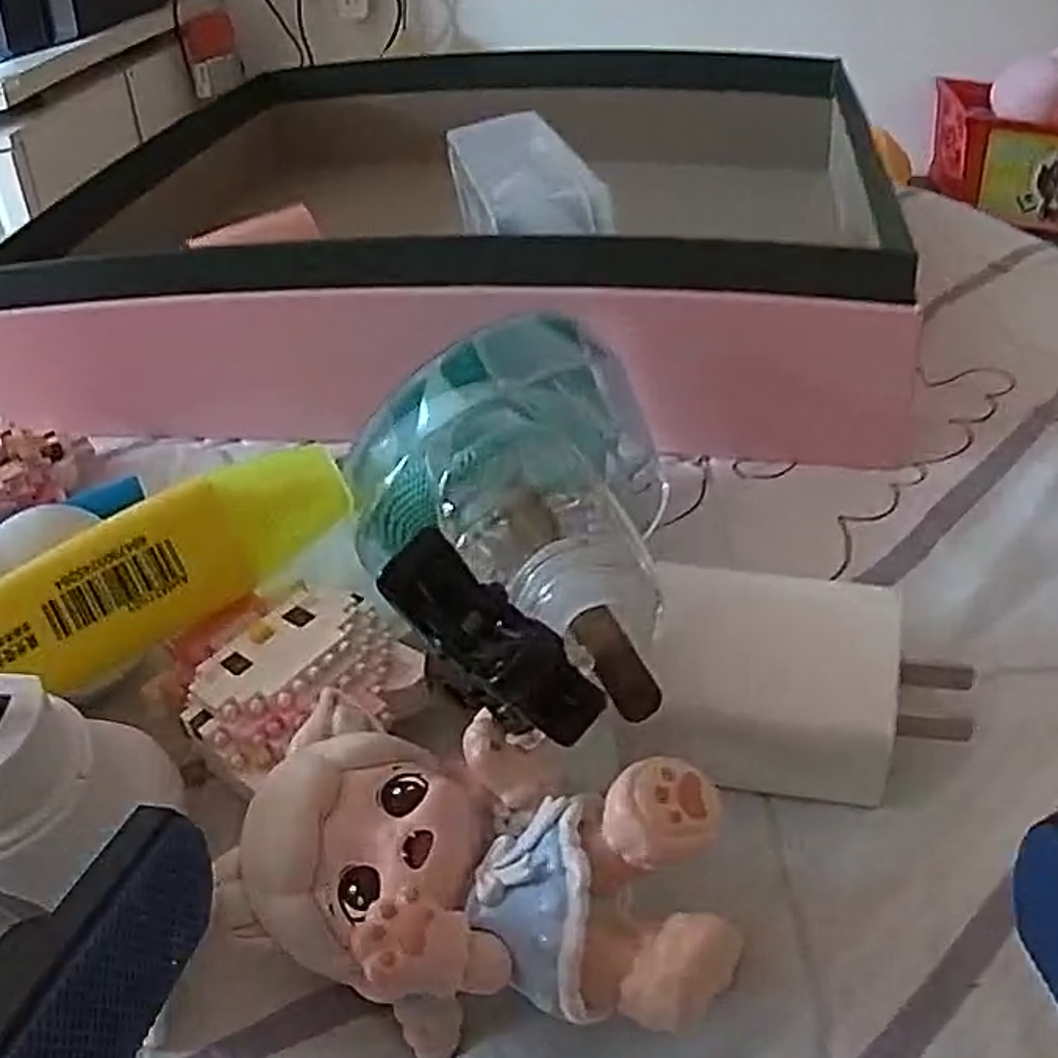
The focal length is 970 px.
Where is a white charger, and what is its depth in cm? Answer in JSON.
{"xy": [782, 682], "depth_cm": 16.4}
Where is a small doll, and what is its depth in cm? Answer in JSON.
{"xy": [469, 885], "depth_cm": 12.9}
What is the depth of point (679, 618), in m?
0.18
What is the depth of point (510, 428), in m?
0.19
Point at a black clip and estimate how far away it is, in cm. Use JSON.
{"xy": [500, 650], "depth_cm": 11.5}
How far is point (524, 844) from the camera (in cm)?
12.8
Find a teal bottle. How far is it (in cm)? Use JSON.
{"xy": [516, 463], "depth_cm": 18.9}
